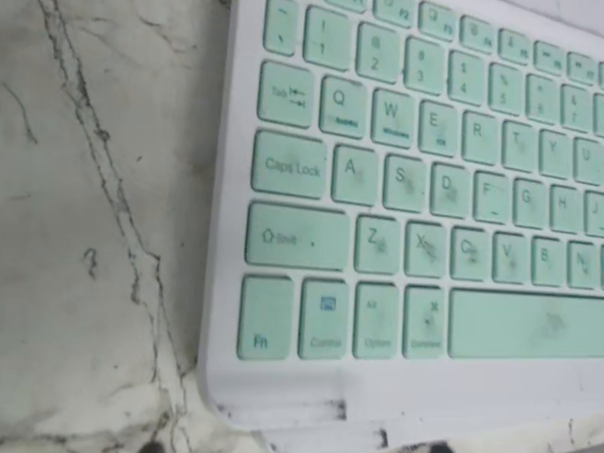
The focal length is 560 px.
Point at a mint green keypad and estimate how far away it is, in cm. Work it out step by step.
Position in the image: (505, 198)
Opposite edges: (498, 9), (501, 357)
Size in the image = sqrt((501 - 498)**2 + (357 - 9)**2) = 348 px
Actual size ~ 10.6 cm
Distance = focal length * actual size / size in the image = 560 * 10.6 / 348 = 17.1 cm
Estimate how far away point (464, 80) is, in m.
0.180
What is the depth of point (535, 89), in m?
0.193
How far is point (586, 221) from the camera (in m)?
0.196
